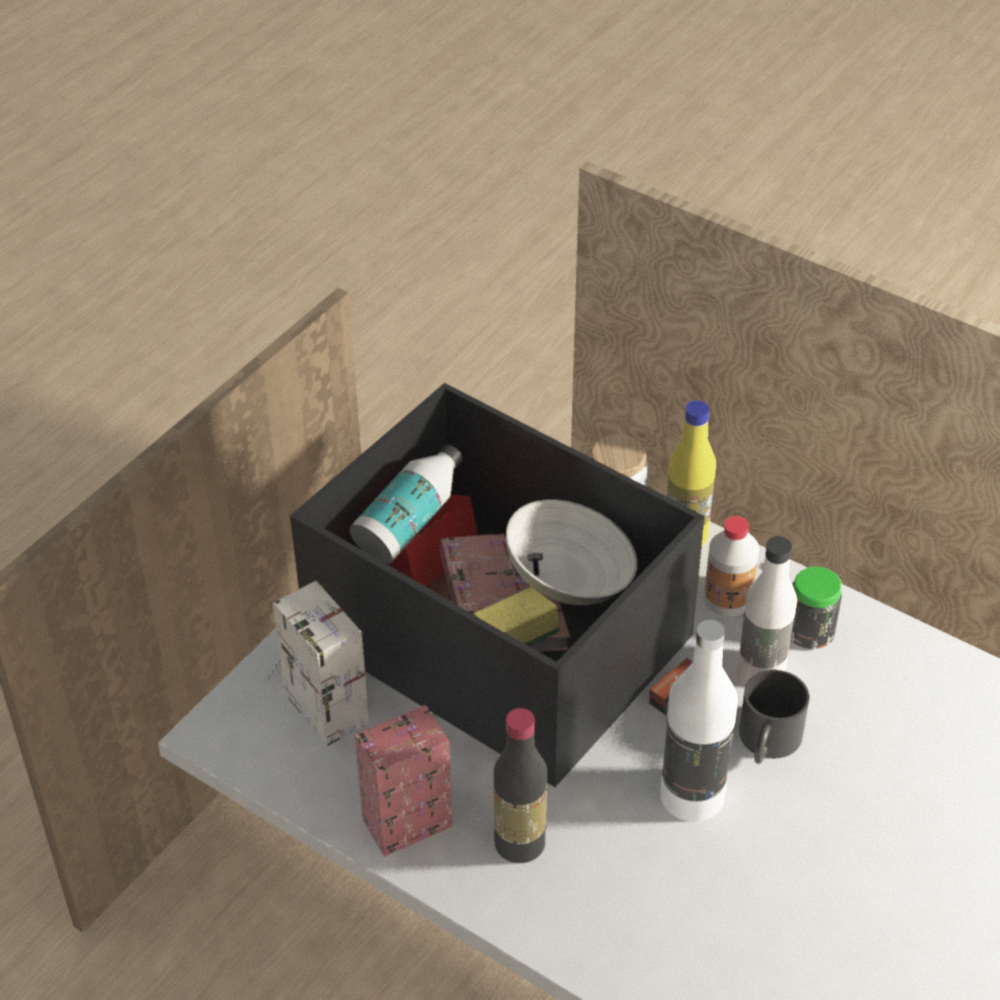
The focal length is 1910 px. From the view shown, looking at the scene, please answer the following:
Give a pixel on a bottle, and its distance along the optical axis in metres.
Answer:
(768, 614), 2.294 metres

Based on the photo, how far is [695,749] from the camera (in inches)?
84.83

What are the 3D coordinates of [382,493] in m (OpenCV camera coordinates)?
(-0.147, -0.008, 2.384)

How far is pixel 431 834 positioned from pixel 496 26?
291.2 cm

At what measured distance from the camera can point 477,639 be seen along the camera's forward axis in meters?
2.200

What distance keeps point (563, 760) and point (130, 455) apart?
162.4 cm

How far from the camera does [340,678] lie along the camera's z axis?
2.264 metres

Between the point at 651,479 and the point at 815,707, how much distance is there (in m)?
0.701

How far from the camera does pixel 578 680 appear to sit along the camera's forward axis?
2.195 meters

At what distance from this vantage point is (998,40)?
182.81 inches

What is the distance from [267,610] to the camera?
2972 mm

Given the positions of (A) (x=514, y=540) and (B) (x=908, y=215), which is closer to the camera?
(A) (x=514, y=540)

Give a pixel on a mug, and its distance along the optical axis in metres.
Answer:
(773,714), 2.359 metres

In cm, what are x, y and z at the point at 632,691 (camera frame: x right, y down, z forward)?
(16.4, 23.7, 236.2)

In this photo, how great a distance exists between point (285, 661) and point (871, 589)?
0.968m

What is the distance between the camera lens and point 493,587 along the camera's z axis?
7.711 ft

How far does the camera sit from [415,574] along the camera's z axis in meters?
2.411

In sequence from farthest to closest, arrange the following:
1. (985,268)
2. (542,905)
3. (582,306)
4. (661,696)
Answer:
(985,268) > (582,306) > (661,696) > (542,905)

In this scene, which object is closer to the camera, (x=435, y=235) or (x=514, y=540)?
(x=514, y=540)
